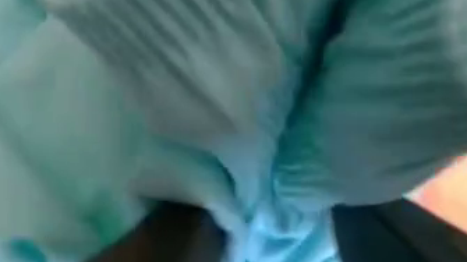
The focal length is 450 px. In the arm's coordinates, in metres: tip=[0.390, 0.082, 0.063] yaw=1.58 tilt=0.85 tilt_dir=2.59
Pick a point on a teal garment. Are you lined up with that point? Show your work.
Teal garment: pixel (275, 236)
Spot straight below the gripper: (275, 193)
Error right in the image ≈ -0.008 m
Error up in the image ≈ -0.011 m
Image right, in the arm's axes = (cos(yaw), sin(yaw)) = (cos(1.58), sin(1.58)) = (-0.009, 1.000)
Image up, in the arm's axes = (-sin(yaw), cos(yaw)) = (-1.000, -0.009)
Move = error right * image right + error up * image up = -0.008 * (-0.009, 1.000) + (-0.011) * (-1.000, -0.009) = (0.011, -0.008) m
Goal = tip + move = (0.390, 0.082) + (0.011, -0.008) = (0.401, 0.074) m
Length of the move = sqrt(0.011^2 + (-0.008)^2) = 0.014 m
Lined up (within 0.02 m)? 0.014 < 0.02, so yes
